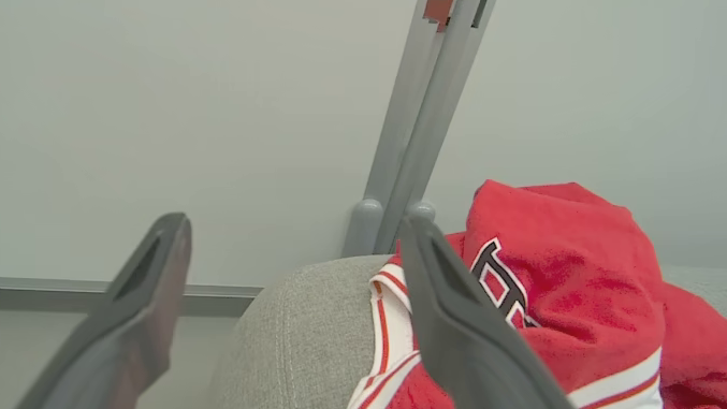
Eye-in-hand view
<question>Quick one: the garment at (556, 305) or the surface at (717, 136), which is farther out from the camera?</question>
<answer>the surface at (717, 136)</answer>
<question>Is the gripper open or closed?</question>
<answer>It is open</answer>
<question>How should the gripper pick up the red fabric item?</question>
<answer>Pinch a fold and lift gently</answer>
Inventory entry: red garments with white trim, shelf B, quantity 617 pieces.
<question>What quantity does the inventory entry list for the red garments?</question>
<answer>The entry lists 617 pieces.</answer>
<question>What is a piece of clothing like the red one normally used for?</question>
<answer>It is normally worn on the body.</answer>
